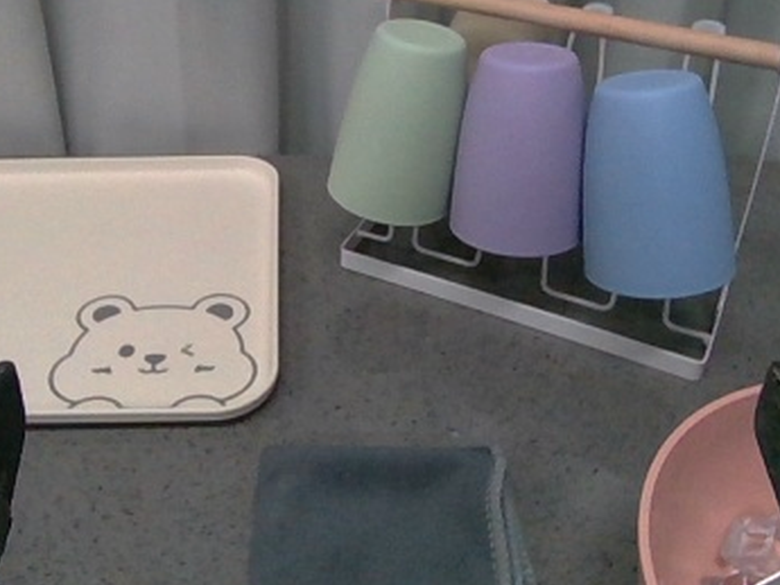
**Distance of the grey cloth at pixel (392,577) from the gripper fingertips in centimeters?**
32.3

